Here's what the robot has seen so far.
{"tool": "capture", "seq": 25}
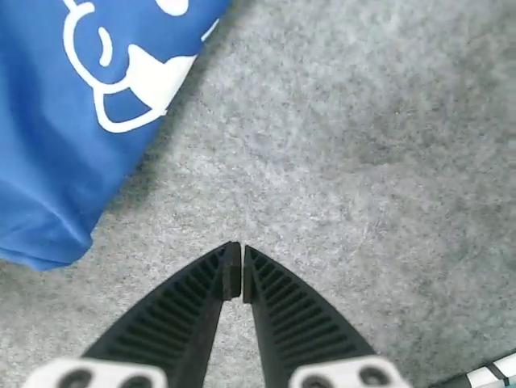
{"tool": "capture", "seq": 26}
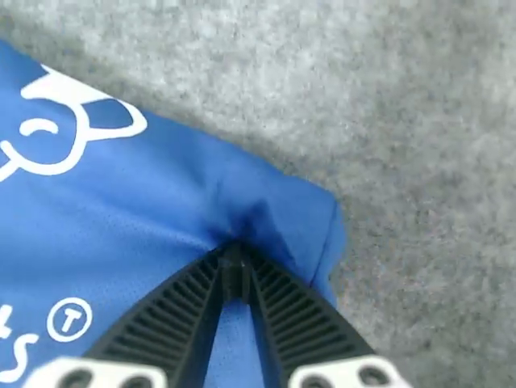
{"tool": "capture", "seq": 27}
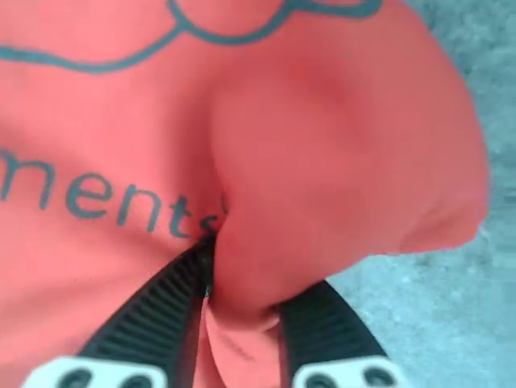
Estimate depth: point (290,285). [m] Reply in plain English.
It's about 0.112 meters away.
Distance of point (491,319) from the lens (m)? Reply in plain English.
Looks like 0.145 meters.
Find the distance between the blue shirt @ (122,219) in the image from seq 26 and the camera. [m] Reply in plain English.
0.122 meters, roughly.
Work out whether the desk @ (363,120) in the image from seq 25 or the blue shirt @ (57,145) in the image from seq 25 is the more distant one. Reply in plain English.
The desk lies farther out.
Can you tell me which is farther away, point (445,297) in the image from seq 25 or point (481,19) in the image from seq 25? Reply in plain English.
It would be point (445,297) in the image from seq 25.
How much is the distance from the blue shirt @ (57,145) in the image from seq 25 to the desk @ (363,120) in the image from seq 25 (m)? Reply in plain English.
It comes to 0.126 meters.
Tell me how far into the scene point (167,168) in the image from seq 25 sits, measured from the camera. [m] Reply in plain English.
Somewhere near 0.178 meters.
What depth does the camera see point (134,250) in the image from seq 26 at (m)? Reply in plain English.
That's 0.123 meters.
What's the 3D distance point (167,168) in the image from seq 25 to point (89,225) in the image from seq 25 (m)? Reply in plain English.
Looks like 0.044 meters.
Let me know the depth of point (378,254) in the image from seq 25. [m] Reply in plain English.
0.197 meters from the camera.
